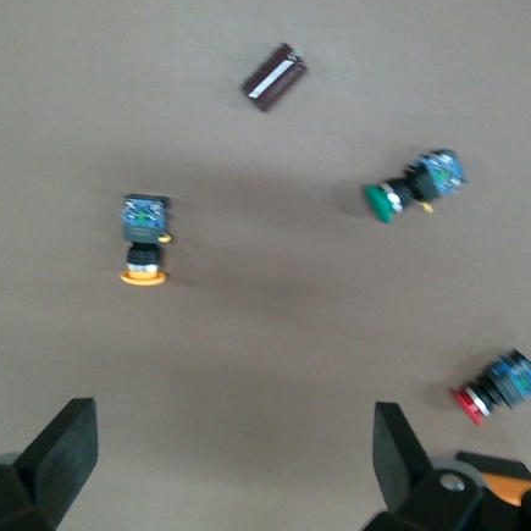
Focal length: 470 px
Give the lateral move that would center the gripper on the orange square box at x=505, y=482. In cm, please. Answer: right: 25.1 centimeters
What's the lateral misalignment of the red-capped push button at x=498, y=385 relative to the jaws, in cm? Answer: right: 23.4 centimeters
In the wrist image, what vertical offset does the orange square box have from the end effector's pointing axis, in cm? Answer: down: 22.0 centimeters
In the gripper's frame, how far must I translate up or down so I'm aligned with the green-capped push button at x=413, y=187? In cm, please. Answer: up: 7.6 centimeters
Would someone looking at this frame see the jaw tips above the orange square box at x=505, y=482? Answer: yes
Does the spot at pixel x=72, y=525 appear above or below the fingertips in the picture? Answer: below
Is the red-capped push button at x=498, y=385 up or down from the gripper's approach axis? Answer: down
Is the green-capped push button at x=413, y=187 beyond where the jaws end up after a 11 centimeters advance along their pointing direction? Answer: yes
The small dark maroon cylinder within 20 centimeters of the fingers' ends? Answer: no
